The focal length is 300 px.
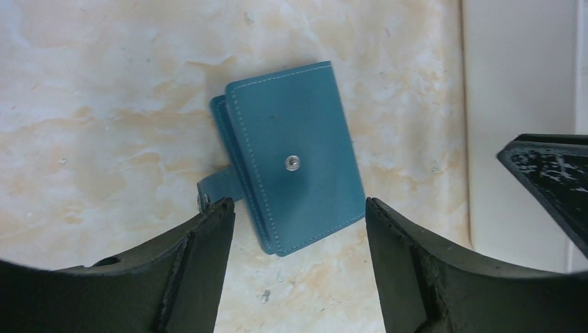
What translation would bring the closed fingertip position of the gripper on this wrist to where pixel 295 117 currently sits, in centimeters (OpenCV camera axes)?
(-0.2, -4.8, 2.5)

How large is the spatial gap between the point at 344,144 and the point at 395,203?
0.082 metres

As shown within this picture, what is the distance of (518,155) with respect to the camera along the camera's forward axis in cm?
14.9

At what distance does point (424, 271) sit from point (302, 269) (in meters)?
0.141

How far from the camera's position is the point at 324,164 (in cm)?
18.6

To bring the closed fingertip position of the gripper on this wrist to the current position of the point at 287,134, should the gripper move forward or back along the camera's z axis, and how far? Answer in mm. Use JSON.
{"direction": "forward", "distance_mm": 23}

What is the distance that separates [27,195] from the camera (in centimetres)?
14.0

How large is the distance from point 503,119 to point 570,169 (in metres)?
0.114

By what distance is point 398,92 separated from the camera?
23.0cm

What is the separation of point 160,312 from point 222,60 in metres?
0.139

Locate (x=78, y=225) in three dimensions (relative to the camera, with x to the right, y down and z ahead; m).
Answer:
(-0.111, 0.030, 0.150)

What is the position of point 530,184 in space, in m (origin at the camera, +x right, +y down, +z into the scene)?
(0.115, 0.009, 0.148)

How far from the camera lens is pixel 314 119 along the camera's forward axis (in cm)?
18.0

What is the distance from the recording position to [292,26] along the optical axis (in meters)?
0.188

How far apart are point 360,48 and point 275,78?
3.15 inches

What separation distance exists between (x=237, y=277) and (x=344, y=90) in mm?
144

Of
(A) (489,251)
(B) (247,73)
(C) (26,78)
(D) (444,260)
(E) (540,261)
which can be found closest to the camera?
(D) (444,260)

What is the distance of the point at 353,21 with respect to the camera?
0.677ft

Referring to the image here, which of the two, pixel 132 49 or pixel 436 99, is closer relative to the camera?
pixel 132 49

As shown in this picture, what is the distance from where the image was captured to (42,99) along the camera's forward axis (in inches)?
5.46

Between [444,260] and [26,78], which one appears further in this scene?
[26,78]

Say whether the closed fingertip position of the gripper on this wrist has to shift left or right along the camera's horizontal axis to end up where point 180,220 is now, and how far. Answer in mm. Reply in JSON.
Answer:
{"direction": "left", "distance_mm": 68}

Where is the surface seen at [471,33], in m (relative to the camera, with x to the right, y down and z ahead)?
(0.141, -0.109, 0.242)

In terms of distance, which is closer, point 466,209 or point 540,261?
point 540,261

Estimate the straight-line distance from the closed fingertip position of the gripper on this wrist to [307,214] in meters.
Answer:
0.036

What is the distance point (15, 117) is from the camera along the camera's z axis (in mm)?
135

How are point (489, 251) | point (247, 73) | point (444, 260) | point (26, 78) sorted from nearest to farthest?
point (444, 260) < point (26, 78) < point (247, 73) < point (489, 251)
